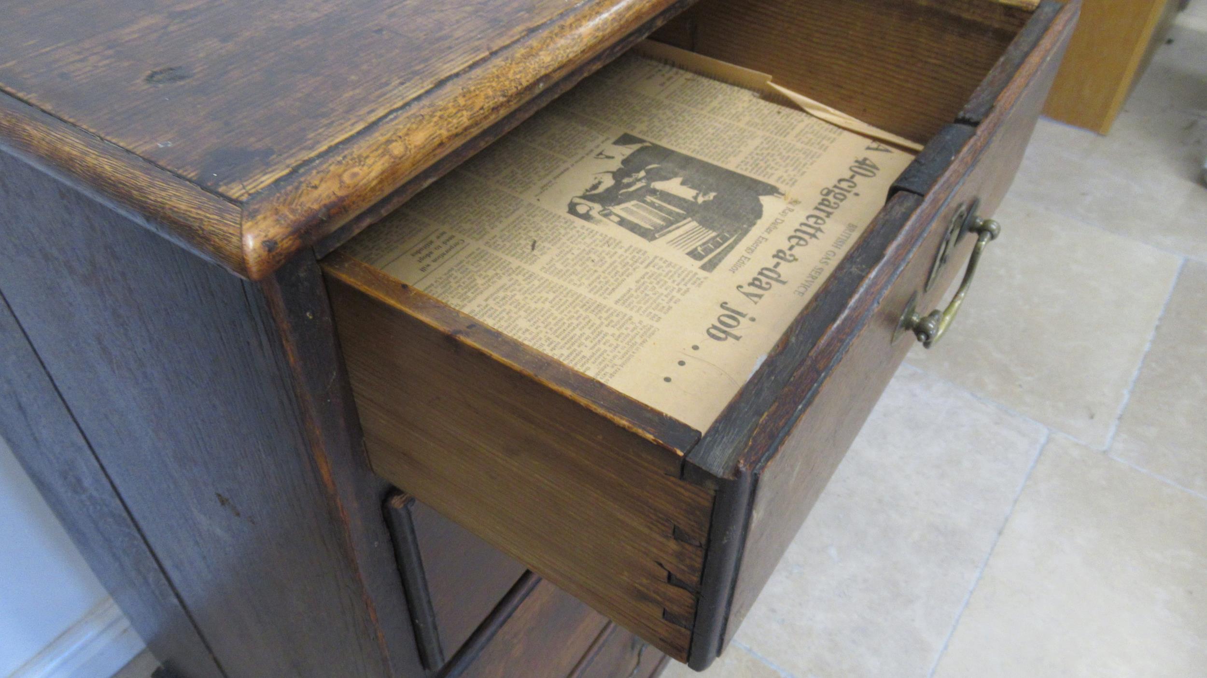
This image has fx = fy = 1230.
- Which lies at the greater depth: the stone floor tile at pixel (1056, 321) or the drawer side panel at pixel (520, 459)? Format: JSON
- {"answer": "stone floor tile"}
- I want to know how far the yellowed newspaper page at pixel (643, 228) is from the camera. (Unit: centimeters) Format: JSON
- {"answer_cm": 78.5}
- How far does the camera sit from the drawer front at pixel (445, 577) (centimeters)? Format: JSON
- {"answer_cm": 85.3}
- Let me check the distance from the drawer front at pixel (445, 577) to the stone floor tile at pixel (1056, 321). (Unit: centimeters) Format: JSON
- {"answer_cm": 129.3}
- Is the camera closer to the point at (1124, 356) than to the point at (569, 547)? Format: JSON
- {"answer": false}
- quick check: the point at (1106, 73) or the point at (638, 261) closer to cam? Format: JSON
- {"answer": "point at (638, 261)"}
